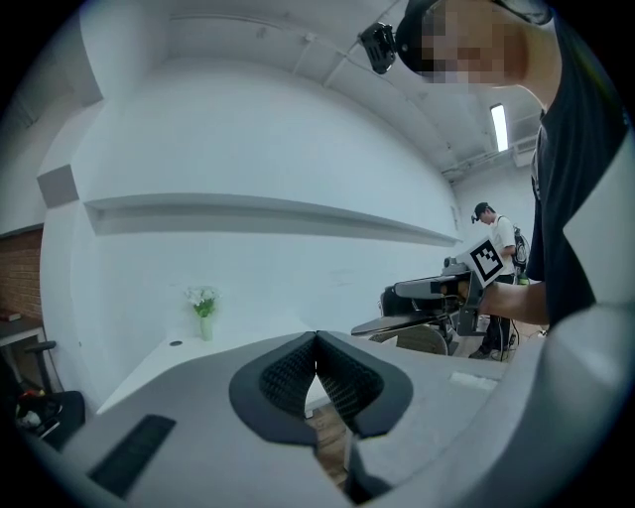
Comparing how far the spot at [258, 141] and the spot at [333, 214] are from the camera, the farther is the spot at [333, 214].
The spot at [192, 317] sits 0.637m from the camera.
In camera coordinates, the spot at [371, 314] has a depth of 1.248m.
